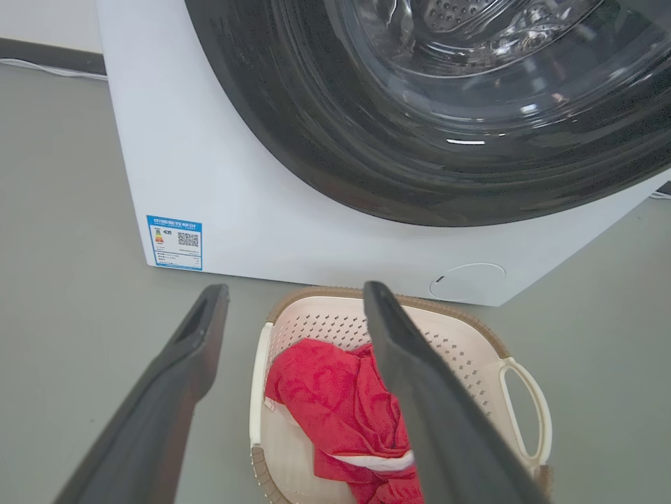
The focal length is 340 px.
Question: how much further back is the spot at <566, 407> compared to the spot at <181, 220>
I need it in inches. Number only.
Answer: 6.2

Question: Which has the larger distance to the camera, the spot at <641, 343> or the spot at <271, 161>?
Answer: spot at <641, 343>

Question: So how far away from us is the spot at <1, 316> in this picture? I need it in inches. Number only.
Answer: 17.0

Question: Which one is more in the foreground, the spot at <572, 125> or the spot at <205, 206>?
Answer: spot at <572, 125>

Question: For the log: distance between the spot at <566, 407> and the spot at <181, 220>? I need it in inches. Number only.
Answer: 27.8

